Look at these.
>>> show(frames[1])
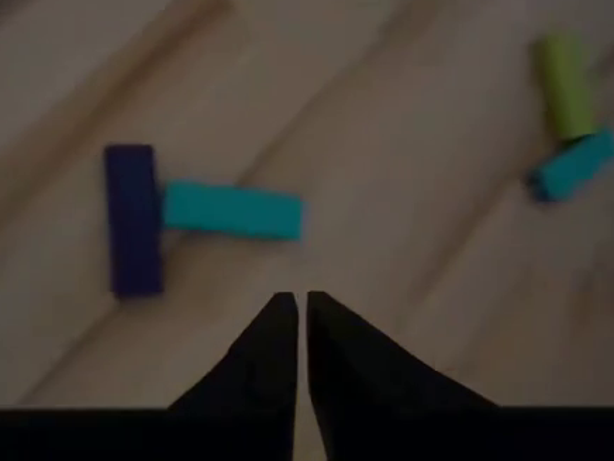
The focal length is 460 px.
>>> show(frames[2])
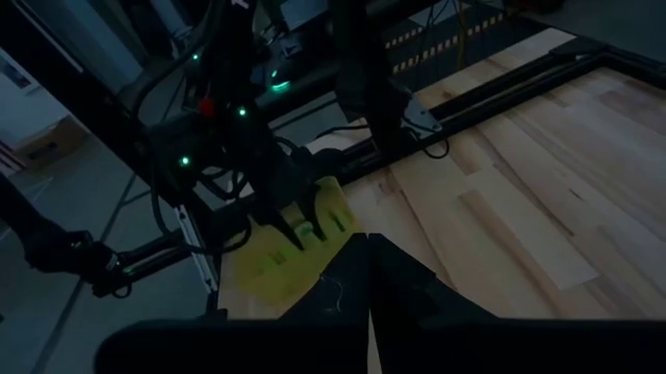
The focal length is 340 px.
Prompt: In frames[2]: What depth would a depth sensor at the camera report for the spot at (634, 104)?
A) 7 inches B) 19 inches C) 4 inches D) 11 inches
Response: B)

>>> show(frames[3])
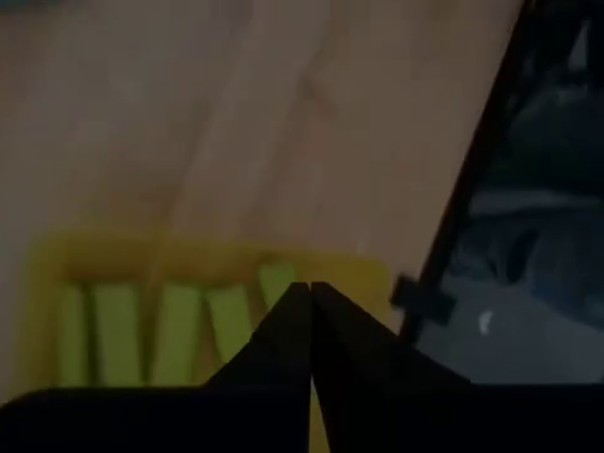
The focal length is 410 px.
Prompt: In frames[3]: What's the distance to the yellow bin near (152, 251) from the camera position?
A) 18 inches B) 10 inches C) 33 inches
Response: B)

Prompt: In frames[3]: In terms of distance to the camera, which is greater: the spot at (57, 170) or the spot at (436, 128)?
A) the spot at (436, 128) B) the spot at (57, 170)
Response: A)

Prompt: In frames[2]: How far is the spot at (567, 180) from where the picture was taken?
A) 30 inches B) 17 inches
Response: B)

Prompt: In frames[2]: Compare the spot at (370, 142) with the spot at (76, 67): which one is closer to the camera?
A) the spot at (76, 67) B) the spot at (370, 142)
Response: A)

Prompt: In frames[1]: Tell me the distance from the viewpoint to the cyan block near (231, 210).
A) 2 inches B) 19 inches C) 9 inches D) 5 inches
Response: C)

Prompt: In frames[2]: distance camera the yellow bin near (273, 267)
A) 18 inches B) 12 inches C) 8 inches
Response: A)

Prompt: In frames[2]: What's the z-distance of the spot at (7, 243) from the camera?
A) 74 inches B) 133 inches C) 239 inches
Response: B)

